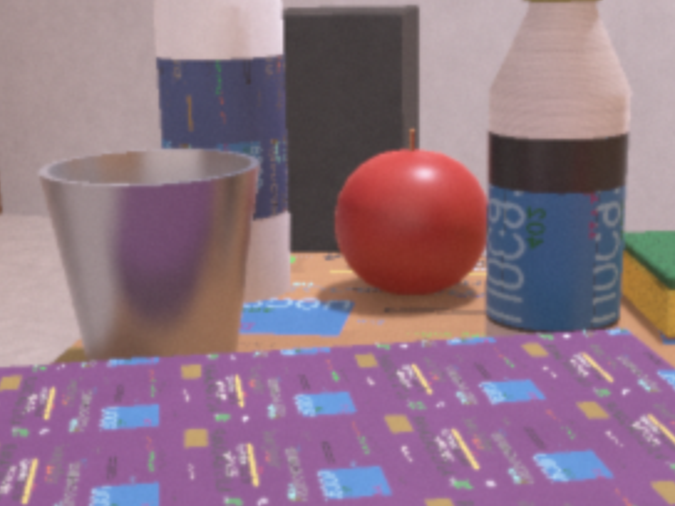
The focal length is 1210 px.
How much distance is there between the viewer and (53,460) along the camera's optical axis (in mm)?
332

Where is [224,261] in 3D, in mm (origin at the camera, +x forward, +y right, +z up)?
(460, -43, -4)

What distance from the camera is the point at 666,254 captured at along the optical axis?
21.42 inches

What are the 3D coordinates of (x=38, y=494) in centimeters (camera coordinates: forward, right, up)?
(31.0, -7.7, -6.3)

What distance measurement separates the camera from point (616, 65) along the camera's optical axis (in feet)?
1.519

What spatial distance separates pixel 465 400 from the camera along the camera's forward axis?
0.371m

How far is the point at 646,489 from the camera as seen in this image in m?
0.306

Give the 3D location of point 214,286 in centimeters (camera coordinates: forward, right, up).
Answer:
(46.0, -4.7, -1.3)

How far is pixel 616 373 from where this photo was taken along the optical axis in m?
0.393

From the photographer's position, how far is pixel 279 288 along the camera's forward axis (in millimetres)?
591

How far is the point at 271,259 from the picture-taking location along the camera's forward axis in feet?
1.914

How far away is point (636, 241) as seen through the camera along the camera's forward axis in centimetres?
56.9
